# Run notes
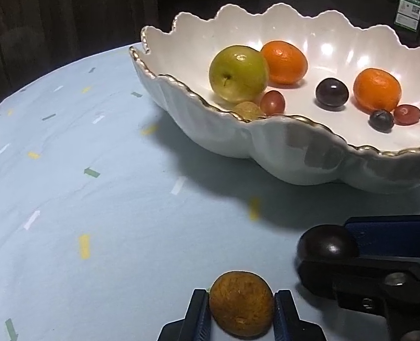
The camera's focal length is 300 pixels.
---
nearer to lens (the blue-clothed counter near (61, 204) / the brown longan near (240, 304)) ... the brown longan
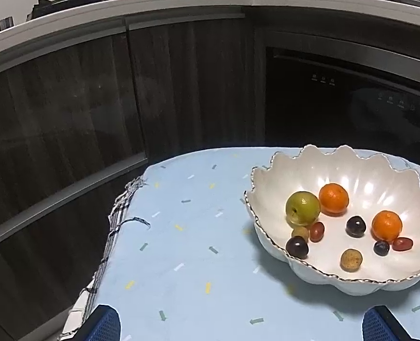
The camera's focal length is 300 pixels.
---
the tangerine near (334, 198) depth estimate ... 39.1 cm
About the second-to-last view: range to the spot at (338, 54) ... 29.0 cm
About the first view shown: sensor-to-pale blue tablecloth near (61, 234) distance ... 15.2 cm
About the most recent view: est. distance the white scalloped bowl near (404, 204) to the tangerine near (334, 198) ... 11.8 cm
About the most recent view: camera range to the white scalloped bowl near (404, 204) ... 37.6 cm
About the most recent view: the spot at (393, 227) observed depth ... 32.9 cm
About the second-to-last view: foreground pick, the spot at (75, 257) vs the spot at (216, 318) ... the spot at (216, 318)
